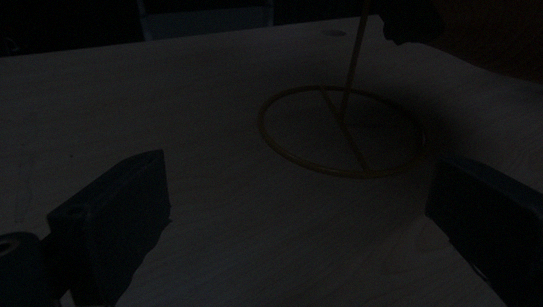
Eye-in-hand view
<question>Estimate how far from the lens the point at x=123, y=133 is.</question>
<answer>249 mm.</answer>
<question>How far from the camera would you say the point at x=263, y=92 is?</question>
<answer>322 mm.</answer>
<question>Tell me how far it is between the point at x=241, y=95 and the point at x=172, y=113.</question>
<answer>80 mm.</answer>
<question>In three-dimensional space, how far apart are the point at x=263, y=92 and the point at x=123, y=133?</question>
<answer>153 mm.</answer>
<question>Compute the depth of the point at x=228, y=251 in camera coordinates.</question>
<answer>160 mm.</answer>
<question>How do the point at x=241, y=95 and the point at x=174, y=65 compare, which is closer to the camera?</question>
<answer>The point at x=241, y=95.</answer>
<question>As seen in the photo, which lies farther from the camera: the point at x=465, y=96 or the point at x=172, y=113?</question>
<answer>The point at x=465, y=96.</answer>
